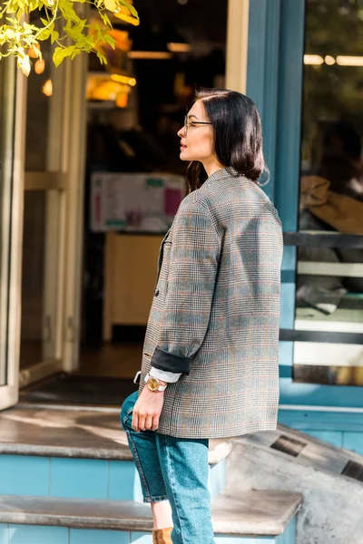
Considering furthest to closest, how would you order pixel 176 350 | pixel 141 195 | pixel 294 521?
pixel 141 195 > pixel 294 521 > pixel 176 350

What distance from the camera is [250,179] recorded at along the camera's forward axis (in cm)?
491

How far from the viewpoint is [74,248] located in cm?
1008

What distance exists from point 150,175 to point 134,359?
1987 mm

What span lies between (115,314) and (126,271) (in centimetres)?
35

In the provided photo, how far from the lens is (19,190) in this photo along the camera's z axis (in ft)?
26.2

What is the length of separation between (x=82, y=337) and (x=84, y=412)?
4.79 meters

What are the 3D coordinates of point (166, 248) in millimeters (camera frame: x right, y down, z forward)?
(-44, -69, 4865)

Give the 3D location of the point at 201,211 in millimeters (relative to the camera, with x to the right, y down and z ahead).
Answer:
(55, -170, 4618)

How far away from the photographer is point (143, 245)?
12664mm

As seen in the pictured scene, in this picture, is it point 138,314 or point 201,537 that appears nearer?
point 201,537

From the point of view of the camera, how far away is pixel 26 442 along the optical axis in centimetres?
677

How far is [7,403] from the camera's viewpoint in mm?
7962

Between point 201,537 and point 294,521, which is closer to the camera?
point 201,537

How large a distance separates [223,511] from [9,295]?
1977 millimetres

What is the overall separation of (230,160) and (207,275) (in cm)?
42

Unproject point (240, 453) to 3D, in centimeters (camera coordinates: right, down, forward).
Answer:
(26, 80, 719)

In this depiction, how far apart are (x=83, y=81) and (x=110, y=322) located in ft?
9.85

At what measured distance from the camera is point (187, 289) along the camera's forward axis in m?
4.58

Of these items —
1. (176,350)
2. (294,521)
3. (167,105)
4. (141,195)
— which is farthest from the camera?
(167,105)

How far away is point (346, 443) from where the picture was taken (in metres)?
7.58

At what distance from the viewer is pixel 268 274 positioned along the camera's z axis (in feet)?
15.7

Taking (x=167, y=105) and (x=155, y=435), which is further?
(x=167, y=105)
